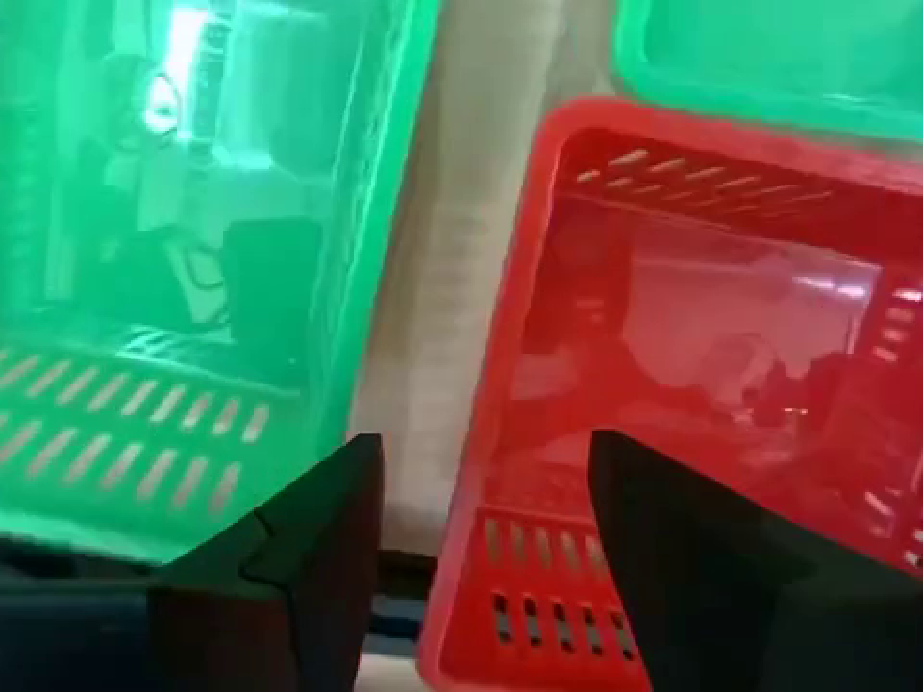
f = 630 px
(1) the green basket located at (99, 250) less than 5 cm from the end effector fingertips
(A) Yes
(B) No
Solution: (B) No
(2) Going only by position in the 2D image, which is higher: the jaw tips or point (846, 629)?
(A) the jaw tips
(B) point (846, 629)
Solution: (A) the jaw tips
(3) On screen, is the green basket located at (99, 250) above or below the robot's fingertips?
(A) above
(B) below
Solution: (A) above
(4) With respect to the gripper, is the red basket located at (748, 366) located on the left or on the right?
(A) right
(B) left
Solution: (A) right
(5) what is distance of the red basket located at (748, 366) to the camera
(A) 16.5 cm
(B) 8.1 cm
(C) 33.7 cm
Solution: (A) 16.5 cm
